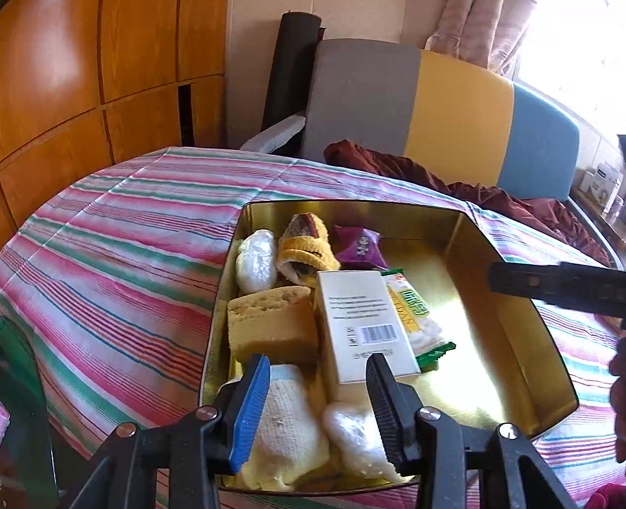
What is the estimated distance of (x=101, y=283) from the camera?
0.855ft

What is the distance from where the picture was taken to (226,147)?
1352 millimetres

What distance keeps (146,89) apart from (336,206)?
0.882 m

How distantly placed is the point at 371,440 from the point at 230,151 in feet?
1.967

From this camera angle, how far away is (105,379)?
0.568 feet

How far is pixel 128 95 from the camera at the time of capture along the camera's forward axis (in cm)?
64.4

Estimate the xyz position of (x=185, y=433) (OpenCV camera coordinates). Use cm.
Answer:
(-3.6, 4.8, 6.0)

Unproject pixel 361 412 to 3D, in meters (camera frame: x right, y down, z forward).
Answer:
(0.028, 0.090, 0.140)

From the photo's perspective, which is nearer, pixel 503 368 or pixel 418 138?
pixel 503 368

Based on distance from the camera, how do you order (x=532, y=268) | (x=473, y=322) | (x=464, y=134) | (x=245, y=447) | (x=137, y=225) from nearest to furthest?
(x=245, y=447), (x=532, y=268), (x=473, y=322), (x=137, y=225), (x=464, y=134)

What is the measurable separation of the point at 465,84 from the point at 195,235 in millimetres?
1013

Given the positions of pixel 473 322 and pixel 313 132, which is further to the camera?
pixel 313 132

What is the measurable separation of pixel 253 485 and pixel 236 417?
3.31 inches

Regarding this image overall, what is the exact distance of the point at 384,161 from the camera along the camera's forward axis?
607mm

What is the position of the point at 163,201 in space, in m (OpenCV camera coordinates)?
(-0.243, -0.092, 0.406)

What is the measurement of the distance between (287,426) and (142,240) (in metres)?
0.311

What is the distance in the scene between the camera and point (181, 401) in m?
0.173

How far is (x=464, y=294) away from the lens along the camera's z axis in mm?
281

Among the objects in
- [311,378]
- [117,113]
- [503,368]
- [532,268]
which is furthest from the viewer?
[117,113]

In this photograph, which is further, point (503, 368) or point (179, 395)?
point (503, 368)

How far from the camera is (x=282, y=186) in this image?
445 millimetres

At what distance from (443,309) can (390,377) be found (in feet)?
0.668

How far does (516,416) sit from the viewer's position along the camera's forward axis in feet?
0.544
